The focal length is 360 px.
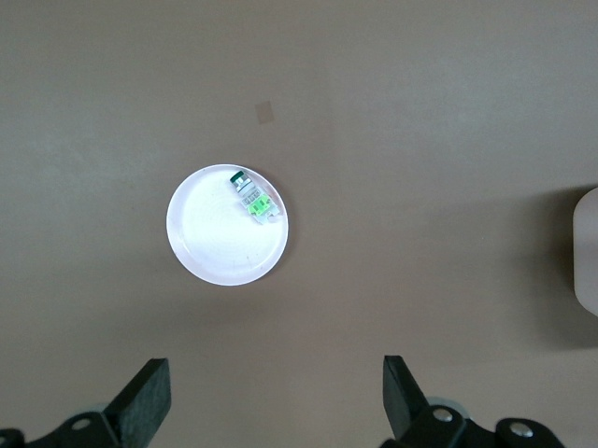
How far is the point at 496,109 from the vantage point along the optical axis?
52.0 cm

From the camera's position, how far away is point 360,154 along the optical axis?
0.537 metres

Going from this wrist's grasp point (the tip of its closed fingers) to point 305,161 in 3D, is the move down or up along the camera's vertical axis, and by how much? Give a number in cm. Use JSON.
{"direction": "up", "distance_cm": 16.1}

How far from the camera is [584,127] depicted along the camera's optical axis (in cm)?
51.8

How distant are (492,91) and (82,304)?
718mm

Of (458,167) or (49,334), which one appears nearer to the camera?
(458,167)

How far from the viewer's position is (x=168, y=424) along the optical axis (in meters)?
0.620

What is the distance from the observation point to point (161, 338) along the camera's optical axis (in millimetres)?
596

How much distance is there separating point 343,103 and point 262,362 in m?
0.429

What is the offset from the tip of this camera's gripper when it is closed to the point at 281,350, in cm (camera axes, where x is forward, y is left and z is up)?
(42.6, 2.3, -13.7)

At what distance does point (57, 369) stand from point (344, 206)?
21.93 inches

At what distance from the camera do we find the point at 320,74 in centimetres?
52.3

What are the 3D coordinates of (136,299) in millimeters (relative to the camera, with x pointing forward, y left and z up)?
(587, 269, -116)

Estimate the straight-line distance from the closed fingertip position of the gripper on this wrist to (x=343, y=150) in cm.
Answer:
41.9

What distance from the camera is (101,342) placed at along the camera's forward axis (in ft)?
1.973

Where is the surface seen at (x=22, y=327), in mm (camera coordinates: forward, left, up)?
(603, 469, -167)

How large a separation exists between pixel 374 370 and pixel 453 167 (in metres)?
0.343

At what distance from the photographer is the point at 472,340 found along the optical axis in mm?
573

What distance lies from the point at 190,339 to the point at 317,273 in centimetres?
23.8

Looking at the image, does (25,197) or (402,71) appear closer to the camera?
(402,71)

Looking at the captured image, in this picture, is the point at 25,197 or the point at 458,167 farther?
the point at 25,197

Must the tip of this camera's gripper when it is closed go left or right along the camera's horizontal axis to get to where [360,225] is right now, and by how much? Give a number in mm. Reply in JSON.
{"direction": "right", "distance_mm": 99}

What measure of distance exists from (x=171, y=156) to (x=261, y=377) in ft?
1.260

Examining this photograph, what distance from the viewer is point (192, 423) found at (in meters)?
0.618

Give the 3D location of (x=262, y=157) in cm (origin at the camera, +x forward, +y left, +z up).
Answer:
(54.4, 6.0, 10.7)
